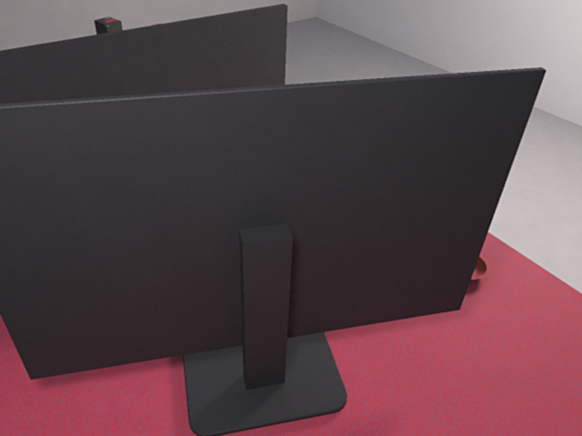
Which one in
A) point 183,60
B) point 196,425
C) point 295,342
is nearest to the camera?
point 196,425

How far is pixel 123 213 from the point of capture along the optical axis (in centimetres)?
51.5

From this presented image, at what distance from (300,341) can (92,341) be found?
30.7cm

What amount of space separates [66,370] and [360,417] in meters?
0.390

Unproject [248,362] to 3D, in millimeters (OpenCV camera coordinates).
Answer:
(-56, 192, 673)

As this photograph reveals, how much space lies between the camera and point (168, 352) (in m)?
0.664

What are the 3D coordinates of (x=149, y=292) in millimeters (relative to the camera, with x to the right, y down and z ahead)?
(-165, 86, 590)

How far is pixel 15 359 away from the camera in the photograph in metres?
0.743

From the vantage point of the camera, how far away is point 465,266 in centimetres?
69.8

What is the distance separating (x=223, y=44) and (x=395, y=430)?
99.7 cm

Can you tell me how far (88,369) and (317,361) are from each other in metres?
0.317

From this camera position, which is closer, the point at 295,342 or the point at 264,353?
the point at 264,353

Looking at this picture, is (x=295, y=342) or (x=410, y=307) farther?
(x=295, y=342)

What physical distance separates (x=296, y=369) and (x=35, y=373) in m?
0.346

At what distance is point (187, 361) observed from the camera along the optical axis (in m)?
0.742

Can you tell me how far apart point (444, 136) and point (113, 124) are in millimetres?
340

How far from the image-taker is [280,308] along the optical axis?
2.039 ft

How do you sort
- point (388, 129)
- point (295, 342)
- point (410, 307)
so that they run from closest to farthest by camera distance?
point (388, 129)
point (410, 307)
point (295, 342)

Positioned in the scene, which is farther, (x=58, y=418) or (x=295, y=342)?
(x=295, y=342)

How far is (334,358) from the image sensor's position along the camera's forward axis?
760mm

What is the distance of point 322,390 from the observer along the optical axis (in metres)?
0.715

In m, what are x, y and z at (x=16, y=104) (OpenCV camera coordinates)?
(-0.232, -0.096, 0.427)

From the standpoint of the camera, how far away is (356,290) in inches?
26.59
